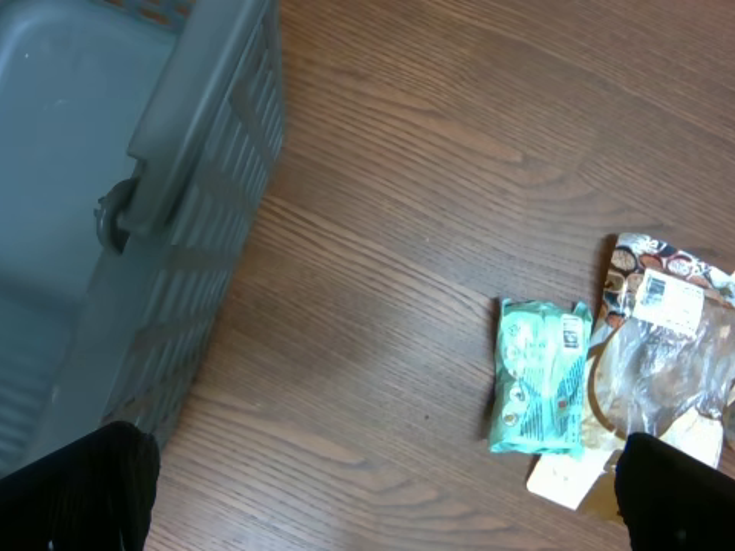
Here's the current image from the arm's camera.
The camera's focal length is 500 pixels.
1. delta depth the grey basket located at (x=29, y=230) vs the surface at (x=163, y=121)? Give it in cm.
21.9 centimeters
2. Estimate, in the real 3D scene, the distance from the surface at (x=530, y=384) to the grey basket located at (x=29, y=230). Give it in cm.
40.2 centimeters
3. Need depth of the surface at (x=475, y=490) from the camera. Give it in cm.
40.6 centimeters
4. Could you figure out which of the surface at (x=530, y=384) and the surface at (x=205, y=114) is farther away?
the surface at (x=530, y=384)
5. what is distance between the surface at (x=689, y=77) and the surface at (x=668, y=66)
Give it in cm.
2.1 centimeters
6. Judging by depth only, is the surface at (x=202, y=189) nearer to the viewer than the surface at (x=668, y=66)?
yes
